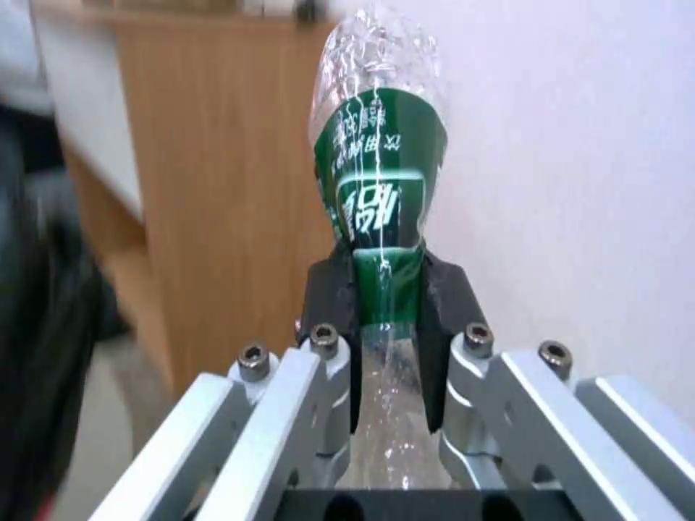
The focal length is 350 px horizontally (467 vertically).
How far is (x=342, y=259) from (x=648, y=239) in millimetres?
402

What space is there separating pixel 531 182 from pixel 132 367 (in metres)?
0.64

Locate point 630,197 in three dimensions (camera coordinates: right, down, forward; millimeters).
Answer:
(297, -50, 369)

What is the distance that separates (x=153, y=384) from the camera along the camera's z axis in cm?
56.2

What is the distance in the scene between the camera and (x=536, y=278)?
1.498 feet

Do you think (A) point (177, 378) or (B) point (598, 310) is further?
(A) point (177, 378)

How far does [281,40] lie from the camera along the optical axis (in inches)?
18.62

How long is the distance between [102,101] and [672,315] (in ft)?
2.20

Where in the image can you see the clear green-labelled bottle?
(377,189)

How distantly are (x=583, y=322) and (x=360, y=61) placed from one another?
1.405 feet

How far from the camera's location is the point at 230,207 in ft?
1.62

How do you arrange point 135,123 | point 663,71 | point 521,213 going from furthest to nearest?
point 521,213
point 135,123
point 663,71

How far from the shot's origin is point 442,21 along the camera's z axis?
460mm

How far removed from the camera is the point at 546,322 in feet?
1.51

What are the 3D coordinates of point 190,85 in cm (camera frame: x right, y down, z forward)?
(-18.4, -15.4, 40.9)

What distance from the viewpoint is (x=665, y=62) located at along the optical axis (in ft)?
1.07

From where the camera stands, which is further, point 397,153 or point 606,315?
point 606,315

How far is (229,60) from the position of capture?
43.1 centimetres
